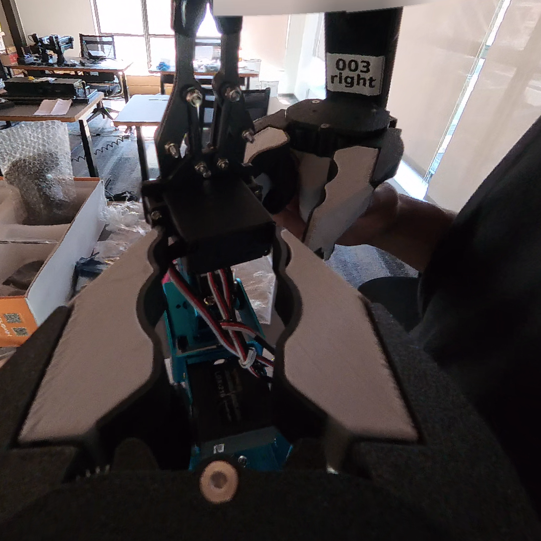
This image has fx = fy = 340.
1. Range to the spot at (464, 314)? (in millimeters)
around 275 millimeters
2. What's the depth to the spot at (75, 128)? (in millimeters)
around 3916 millimeters
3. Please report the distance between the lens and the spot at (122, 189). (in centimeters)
around 291.0 centimeters
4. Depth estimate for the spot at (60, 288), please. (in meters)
around 0.440 meters
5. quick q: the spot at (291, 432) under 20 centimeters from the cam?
yes
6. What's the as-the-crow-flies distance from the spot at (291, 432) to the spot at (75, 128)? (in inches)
around 193.5 inches
